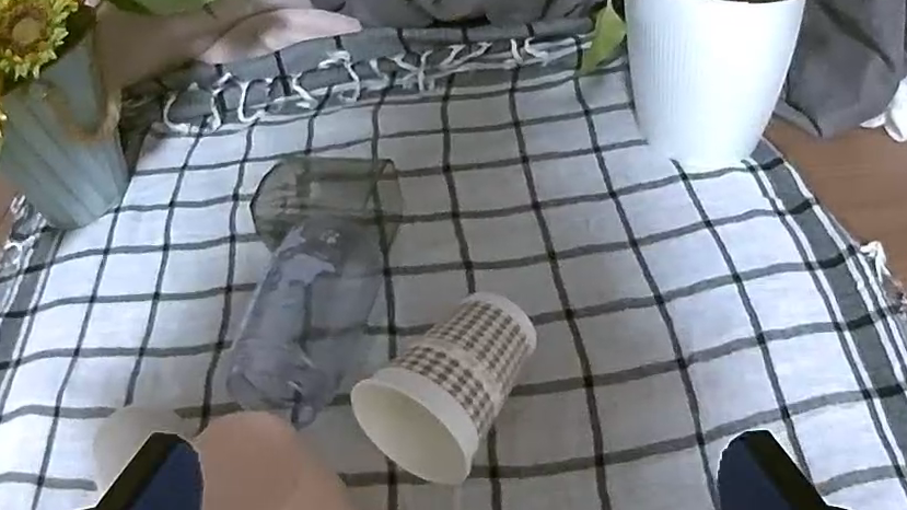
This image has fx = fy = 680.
From the camera's view, to reach the checked paper cup, which way must the white potted plant travel horizontally?
=> left
Is the checked paper cup too wide to fit between gripper fingers that open to 3 centimeters? Write 1 for yes and 0 for no.
=> 1
If you start at the white potted plant and move toward the checked paper cup in the picture, do you go down or up?
=> down
